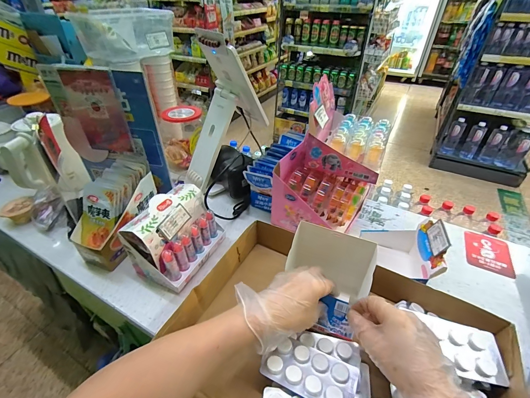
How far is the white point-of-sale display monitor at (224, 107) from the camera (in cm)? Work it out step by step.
Endpoints: (214, 31), (203, 192)
True span ≈ 39.4 cm
Span in pixels = √((214 − 203)² + (192 − 31)²) = 161 px
Focal length ≈ 270 px
Depth = focal length × true span / span in pixels = 270 × 39.4 / 161 = 66.1 cm
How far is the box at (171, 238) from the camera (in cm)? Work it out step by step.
Endpoints: (132, 265), (203, 194)
True span ≈ 18.6 cm
Span in pixels = √((203 − 132)² + (265 − 194)²) = 100 px
Depth = focal length × true span / span in pixels = 270 × 18.6 / 100 = 50.2 cm
